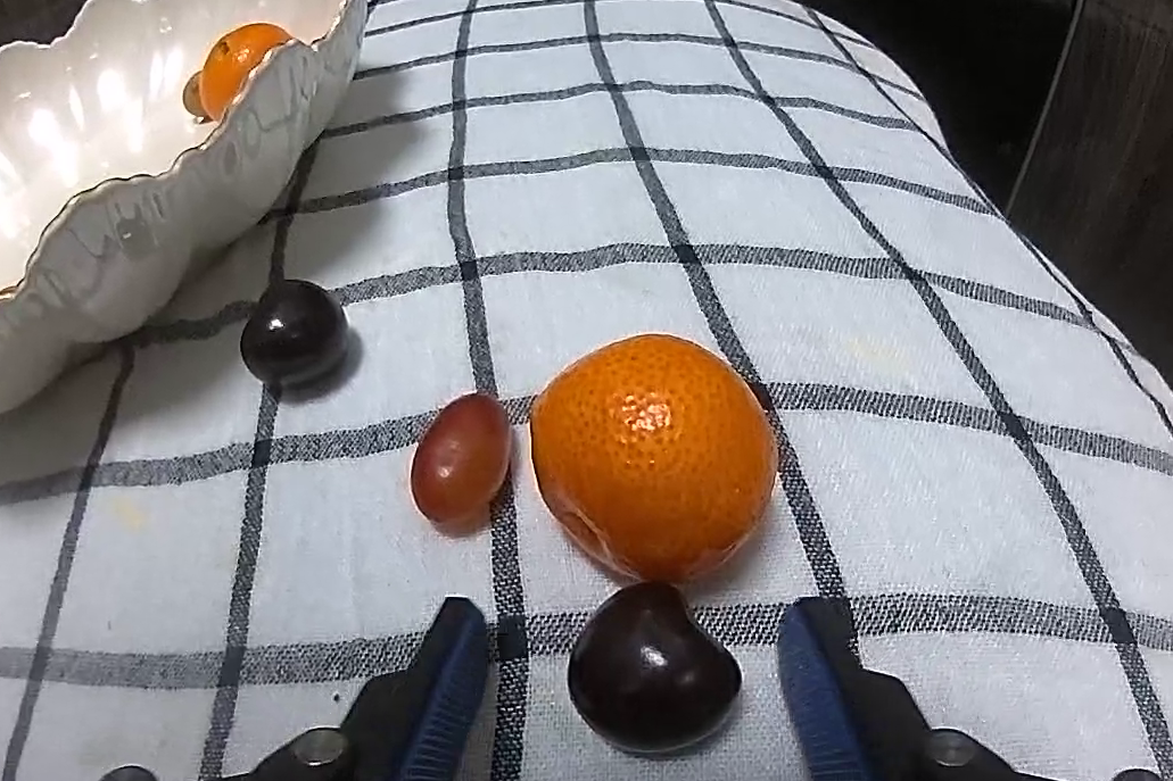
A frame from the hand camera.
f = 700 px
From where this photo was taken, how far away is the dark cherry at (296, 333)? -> roughly 15.3 cm
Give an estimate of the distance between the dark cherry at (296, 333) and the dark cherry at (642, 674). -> roughly 11.3 cm
